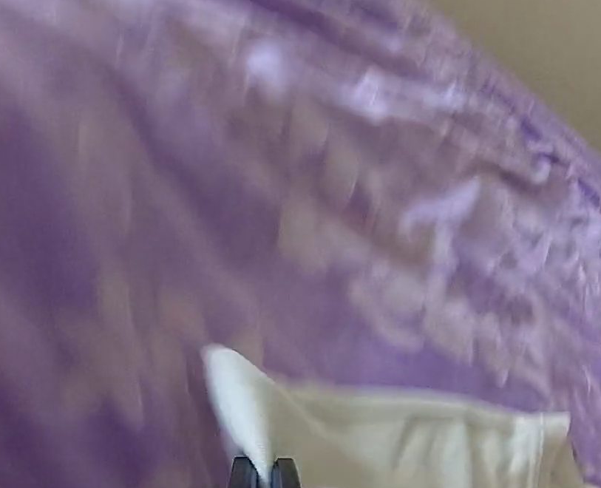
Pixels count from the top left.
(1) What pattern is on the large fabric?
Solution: It has a blurry, floral-looking pattern in pale tones.
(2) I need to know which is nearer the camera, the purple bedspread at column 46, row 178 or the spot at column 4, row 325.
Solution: spot at column 4, row 325
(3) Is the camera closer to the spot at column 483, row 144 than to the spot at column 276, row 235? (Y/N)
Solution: N
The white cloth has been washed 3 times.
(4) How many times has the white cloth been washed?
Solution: The white cloth has been washed 3 times.
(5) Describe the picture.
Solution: A dark gripper pinches a raised fold of white cloth above a shiny purple patterned fabric, with a plain tan surface in the top right corner.
